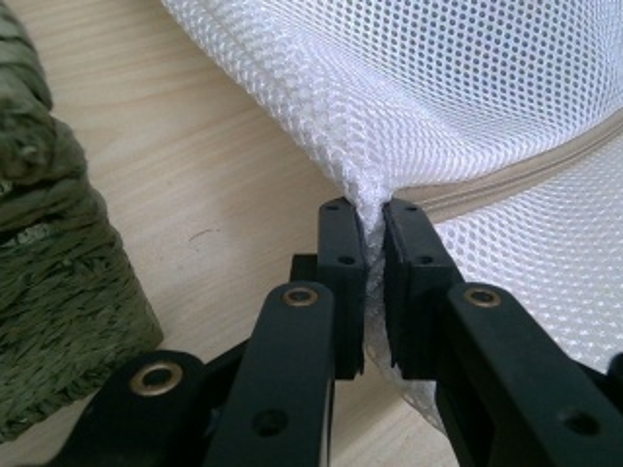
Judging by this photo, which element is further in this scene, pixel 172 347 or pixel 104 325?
pixel 172 347

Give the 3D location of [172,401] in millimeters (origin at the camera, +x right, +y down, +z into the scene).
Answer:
(-19, 23, 58)

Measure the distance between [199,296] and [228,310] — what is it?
1.2 centimetres

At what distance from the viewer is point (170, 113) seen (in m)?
0.193

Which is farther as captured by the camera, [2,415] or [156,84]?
[156,84]

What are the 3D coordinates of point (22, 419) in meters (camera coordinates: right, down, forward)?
(-0.085, 0.055, 0.131)

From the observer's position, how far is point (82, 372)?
13.1 cm

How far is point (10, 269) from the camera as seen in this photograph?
65 mm

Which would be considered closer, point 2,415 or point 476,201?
point 2,415

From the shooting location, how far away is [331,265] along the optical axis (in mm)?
85

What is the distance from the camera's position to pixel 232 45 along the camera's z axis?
153 mm

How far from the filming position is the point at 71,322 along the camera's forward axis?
0.095m

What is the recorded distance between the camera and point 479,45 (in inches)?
7.86

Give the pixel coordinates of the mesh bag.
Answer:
(559, 117)

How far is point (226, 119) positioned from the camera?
19.7cm

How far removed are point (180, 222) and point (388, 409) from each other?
0.355ft

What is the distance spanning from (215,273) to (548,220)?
0.473 ft

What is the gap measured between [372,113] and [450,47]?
3.43 inches
